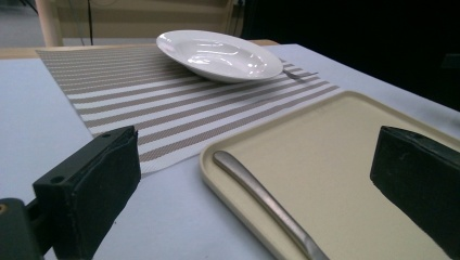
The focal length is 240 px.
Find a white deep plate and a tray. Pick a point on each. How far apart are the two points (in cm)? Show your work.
White deep plate: at (226, 59), depth ~ 45.0 cm
Tray: at (305, 152), depth ~ 26.7 cm
Offset in the image plane ~ 18.6 cm
Depth offset = 45.0 - 26.7 = 18.3 cm
Straight-line distance = sqrt(offset in the image plane**2 + depth offset**2) = sqrt(18.6**2 + 18.3**2) = 26.1 cm
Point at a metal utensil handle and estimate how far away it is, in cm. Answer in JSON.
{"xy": [226, 160], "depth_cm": 21.8}
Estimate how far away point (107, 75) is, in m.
0.319
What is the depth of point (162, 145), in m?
0.229
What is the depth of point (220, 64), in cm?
42.7
